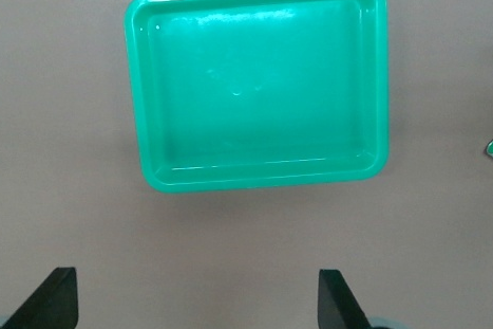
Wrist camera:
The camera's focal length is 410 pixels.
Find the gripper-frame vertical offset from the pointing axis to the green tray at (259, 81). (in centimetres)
Up 8.3 cm
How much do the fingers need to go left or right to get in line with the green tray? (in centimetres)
Right 5.6 cm
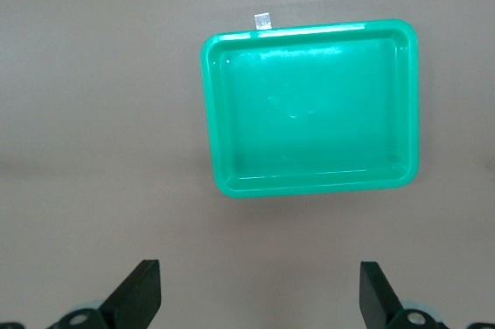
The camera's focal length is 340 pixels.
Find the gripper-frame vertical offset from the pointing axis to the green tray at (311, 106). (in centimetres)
Up 8.4 cm
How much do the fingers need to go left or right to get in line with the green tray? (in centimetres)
Right 5.7 cm
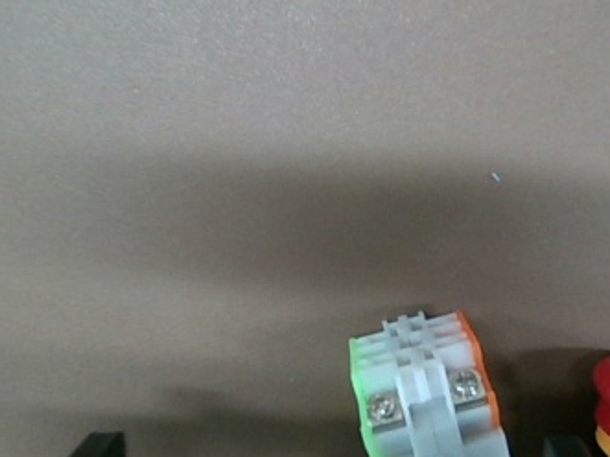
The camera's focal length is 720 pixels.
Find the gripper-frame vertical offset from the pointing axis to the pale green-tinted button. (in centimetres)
Up 0.4 cm
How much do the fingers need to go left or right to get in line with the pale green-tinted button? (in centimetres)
Right 2.1 cm
